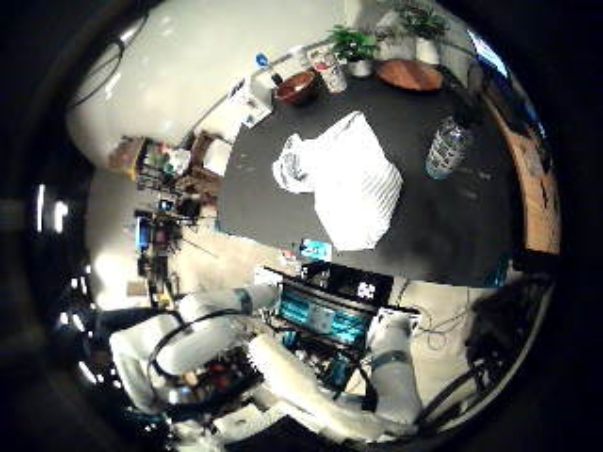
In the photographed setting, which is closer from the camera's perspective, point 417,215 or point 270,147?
point 417,215

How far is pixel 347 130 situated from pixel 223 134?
4.666ft

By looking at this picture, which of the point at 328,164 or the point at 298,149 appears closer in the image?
the point at 328,164

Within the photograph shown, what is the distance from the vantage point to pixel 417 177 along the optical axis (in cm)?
27.1

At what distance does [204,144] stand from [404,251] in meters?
1.648

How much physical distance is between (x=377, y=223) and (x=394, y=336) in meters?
0.311

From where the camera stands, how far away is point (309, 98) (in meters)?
0.480

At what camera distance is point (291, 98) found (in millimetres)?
426

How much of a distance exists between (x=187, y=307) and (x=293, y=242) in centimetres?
34.0

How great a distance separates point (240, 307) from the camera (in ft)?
1.196

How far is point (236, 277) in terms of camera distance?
172.8cm

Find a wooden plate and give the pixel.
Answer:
(406, 76)

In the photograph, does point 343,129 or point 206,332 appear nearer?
point 206,332

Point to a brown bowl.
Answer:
(296, 87)

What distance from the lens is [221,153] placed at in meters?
1.020

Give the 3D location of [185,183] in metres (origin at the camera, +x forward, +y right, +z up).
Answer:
(1.265, -1.253, 0.437)

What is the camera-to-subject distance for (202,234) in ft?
7.919

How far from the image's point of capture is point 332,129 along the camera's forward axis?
37.6 centimetres

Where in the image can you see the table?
[443, 236]

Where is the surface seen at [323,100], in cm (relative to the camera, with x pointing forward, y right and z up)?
(44.4, 9.1, 48.1)
